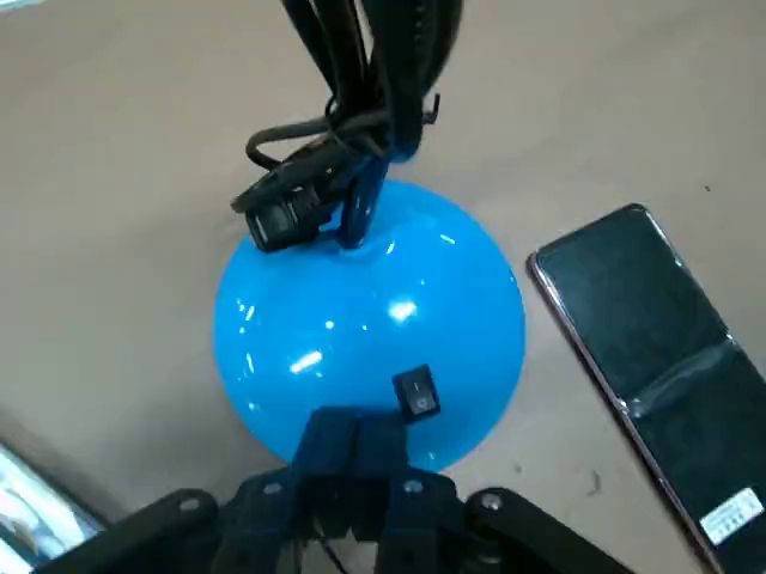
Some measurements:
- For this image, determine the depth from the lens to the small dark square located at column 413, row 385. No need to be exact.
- Around 17cm.
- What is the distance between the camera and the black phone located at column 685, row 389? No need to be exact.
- The black phone located at column 685, row 389 sits about 22cm away.
